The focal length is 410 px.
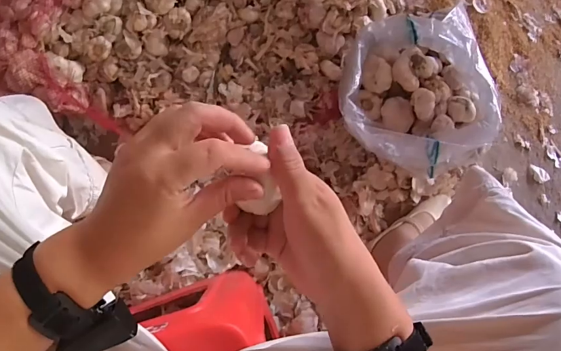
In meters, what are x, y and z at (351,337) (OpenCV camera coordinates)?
(0.053, 0.108, 0.261)

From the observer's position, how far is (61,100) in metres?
0.629

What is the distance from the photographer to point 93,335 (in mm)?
268

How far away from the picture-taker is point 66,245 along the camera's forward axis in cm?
24.3

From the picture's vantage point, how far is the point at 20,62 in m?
0.552

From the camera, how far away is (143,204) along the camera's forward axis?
0.232 m

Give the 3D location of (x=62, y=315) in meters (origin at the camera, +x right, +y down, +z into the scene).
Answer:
(-0.148, 0.094, 0.235)

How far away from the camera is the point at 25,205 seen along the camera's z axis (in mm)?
358

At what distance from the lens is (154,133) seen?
24.3cm

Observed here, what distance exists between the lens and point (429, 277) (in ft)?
1.241

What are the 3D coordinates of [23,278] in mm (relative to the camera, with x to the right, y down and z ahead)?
(-178, 69, 234)

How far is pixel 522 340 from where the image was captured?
27.9 centimetres
